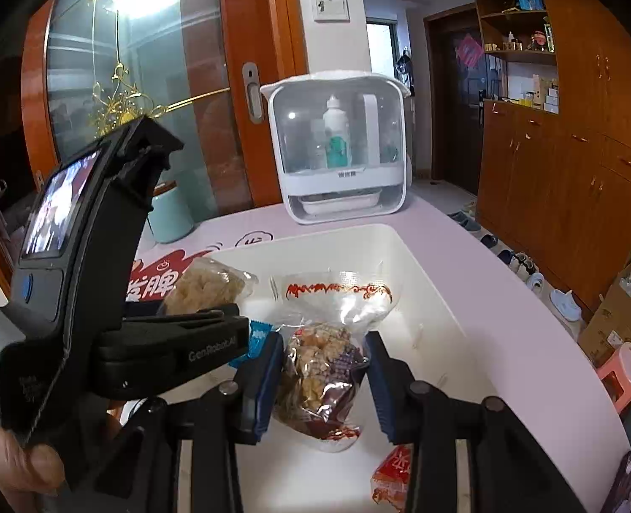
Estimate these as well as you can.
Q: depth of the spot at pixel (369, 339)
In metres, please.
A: It's about 0.102 metres away.
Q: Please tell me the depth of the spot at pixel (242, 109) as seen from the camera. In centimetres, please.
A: The camera is 54.5 centimetres from the spot at pixel (242, 109).
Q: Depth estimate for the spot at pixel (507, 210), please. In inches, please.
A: Roughly 59.4 inches from the viewpoint.
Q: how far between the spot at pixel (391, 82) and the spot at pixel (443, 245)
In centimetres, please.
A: Roughly 32.1 centimetres in a straight line.
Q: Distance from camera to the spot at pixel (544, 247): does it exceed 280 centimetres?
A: No
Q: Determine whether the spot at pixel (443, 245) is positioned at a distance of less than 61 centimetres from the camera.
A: Yes
